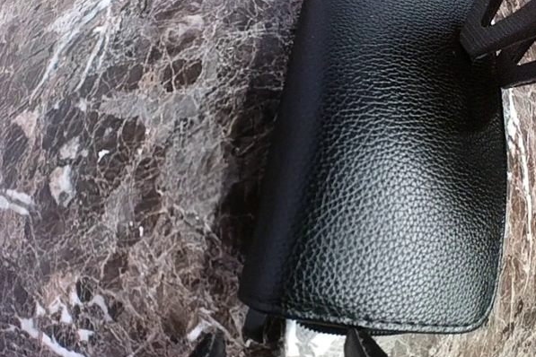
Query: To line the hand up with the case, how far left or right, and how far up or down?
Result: Adjust 3.8 centimetres to the right and 5.7 centimetres up.
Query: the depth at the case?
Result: Maybe 10.2 centimetres.
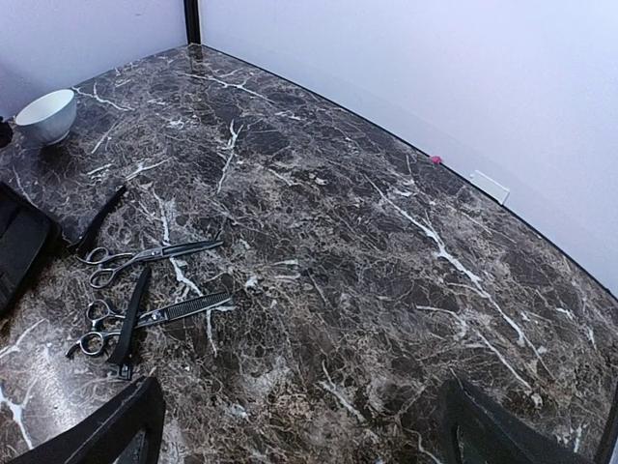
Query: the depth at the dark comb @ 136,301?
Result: Maybe 27.3 centimetres.
